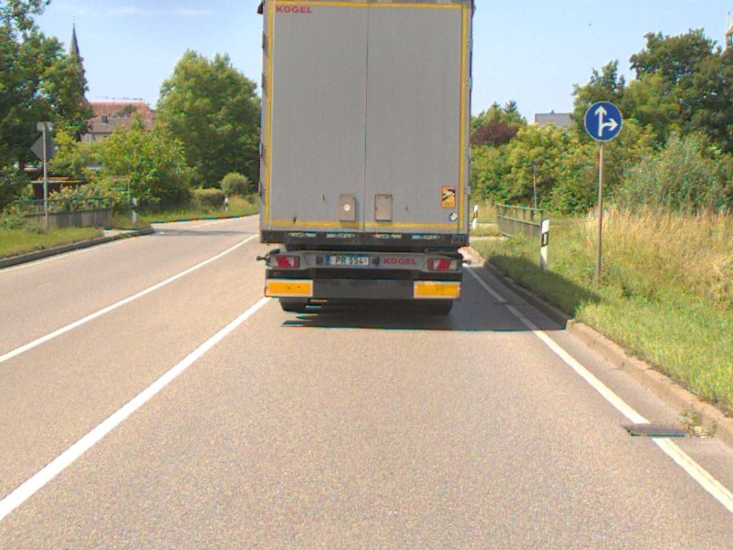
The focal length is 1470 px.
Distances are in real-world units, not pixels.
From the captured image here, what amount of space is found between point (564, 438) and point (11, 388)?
15.6 ft

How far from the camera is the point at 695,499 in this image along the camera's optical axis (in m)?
7.76

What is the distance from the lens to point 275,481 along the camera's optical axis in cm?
811

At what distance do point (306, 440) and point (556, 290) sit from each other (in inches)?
470

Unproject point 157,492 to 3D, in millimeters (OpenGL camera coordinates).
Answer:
(-1109, -1100, -7943)

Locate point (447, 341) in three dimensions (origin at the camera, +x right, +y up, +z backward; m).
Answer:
(0.91, -0.70, -16.54)

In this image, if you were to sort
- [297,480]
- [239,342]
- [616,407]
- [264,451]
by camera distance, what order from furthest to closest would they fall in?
[239,342] > [616,407] > [264,451] > [297,480]

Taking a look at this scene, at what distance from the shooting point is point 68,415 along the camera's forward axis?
10529mm

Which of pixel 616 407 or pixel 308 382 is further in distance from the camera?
pixel 308 382

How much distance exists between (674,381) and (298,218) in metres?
6.56

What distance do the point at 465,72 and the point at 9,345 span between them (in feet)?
19.2

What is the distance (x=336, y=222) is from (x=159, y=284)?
30.4 ft

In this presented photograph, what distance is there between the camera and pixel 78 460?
8831 millimetres

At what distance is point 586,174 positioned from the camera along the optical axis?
79.2 meters

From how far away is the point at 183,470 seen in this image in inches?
332

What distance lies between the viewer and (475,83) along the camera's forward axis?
17237 mm

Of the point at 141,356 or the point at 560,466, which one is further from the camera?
the point at 141,356

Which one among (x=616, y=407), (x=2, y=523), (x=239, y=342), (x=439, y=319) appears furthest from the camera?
(x=439, y=319)

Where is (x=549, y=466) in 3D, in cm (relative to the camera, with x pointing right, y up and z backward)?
(108, -107, -868)

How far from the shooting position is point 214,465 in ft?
28.3

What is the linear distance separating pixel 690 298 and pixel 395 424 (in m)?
11.1

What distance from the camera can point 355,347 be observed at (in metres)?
15.6

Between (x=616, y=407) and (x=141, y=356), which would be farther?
(x=141, y=356)
